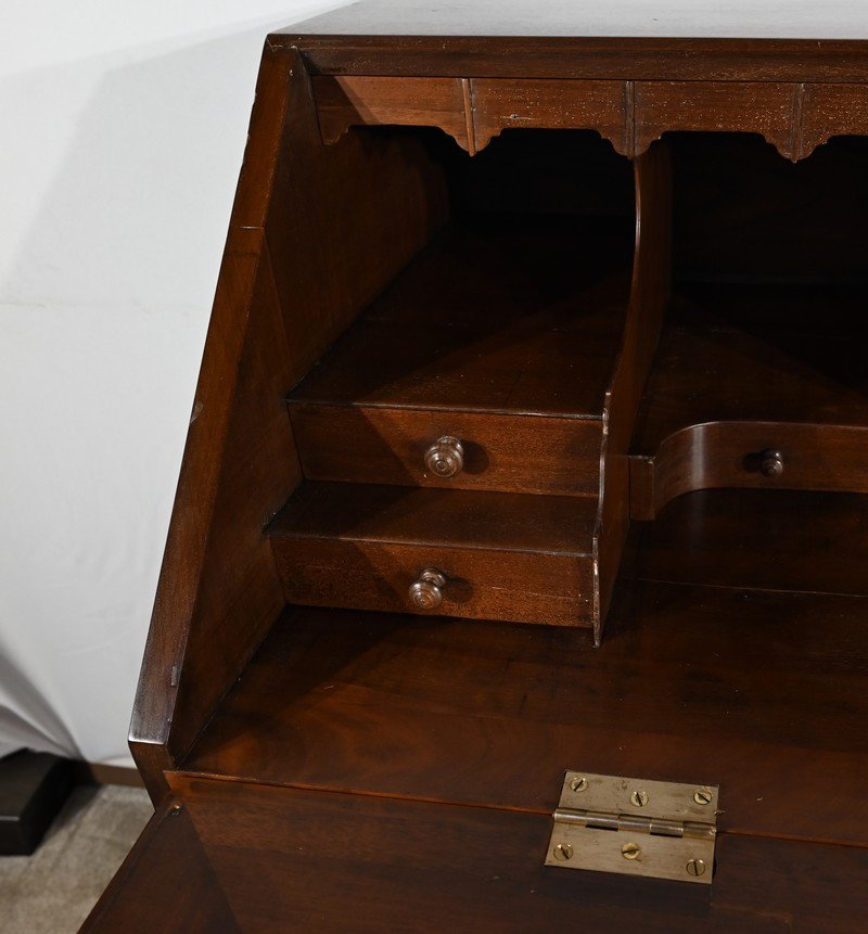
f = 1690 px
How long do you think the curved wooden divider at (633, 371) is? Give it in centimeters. around 26.7 centimeters
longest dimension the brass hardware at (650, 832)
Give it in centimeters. around 7.4 centimeters
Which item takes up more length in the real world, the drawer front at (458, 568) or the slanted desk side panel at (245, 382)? the slanted desk side panel
